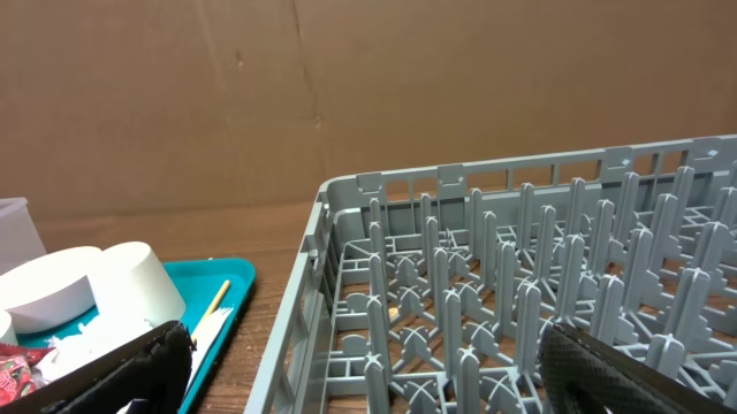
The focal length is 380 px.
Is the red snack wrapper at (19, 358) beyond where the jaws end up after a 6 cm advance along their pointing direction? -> yes
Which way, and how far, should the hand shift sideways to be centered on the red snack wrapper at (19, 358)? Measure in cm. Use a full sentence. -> The lateral offset of the red snack wrapper at (19, 358) from the gripper fingertips is 27.8 cm left.
